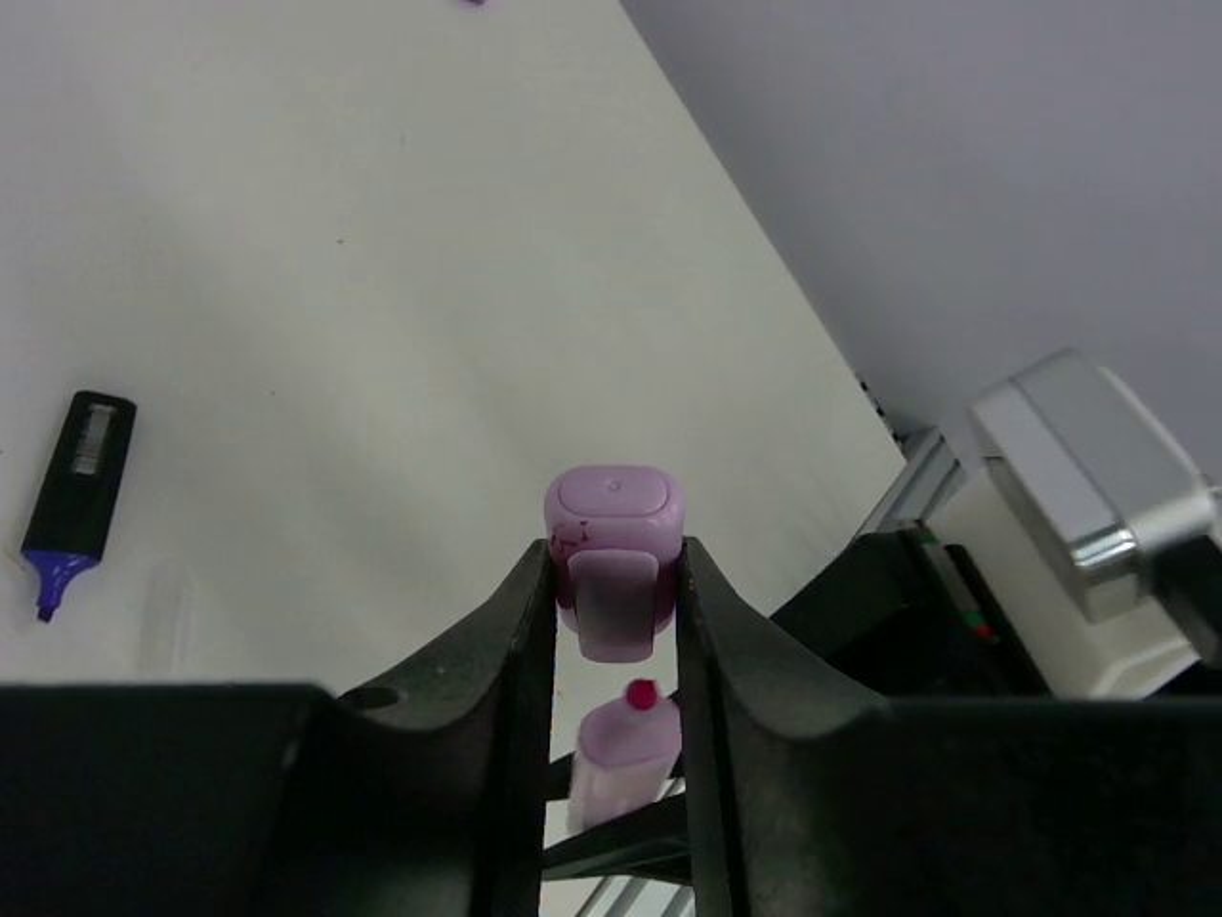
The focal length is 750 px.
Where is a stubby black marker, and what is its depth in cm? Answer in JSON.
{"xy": [69, 524], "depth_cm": 30.2}
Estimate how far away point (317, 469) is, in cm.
38.2
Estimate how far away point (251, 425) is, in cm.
36.8
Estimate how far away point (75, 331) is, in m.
0.335
